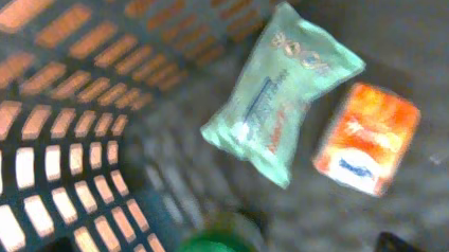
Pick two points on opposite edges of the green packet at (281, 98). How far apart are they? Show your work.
Physical size ≈ 11.6 cm
Endpoints: (244, 159), (324, 30)
Size in pixels = sqrt((324 - 244)^2 + (159 - 30)^2) = 152 px
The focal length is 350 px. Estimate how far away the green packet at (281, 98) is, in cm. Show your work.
Depth = focal length * physical size / size in pixels = 350 * 11.6 / 152 = 26.7 cm
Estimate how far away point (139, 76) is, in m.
0.242
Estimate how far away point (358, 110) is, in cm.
26.0
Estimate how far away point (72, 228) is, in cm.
22.9
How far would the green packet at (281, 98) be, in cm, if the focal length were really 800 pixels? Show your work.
Depth = focal length * physical size / size in pixels = 800 * 11.6 / 152 = 61.1 cm
